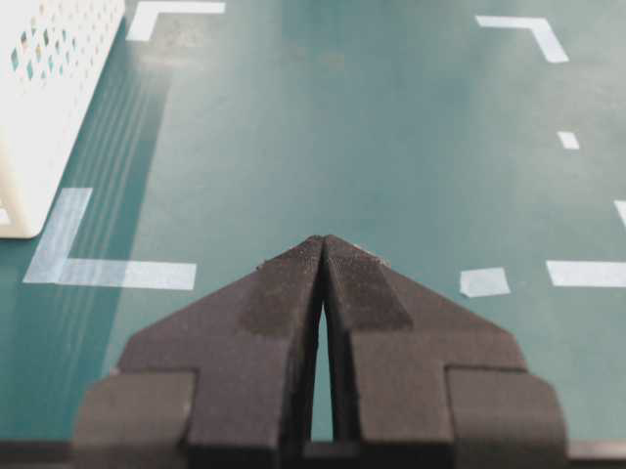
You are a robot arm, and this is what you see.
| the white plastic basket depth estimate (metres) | 0.35 |
